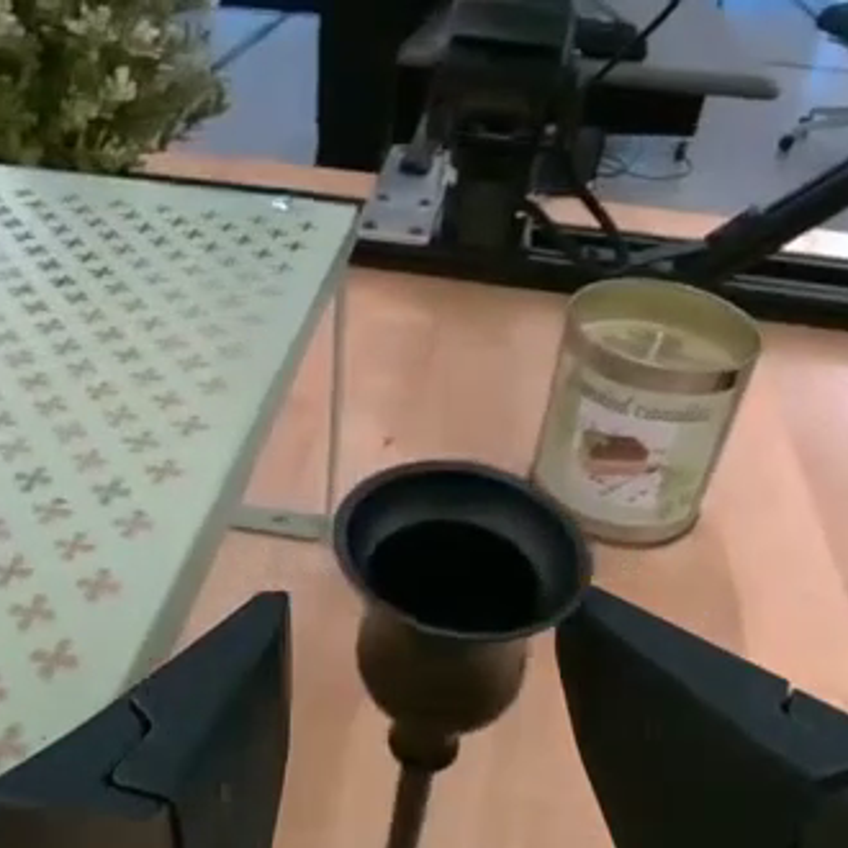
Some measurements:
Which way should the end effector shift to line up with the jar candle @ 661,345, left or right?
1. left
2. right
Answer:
2. right
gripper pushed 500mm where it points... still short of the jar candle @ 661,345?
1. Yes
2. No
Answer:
2. No
